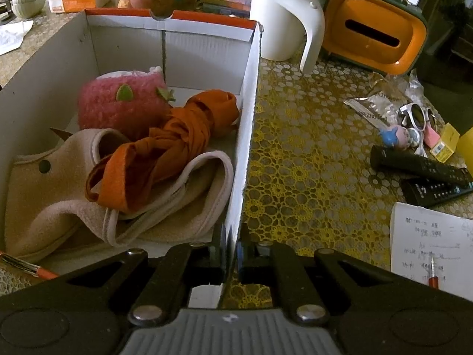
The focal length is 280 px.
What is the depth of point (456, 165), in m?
0.32
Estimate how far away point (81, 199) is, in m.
0.19
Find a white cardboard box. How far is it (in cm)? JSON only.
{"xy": [202, 51], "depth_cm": 28.6}
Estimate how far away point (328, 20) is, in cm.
36.8
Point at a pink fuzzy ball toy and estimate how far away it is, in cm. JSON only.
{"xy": [125, 101], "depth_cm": 21.3}
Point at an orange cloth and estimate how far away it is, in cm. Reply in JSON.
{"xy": [128, 173], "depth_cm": 19.1}
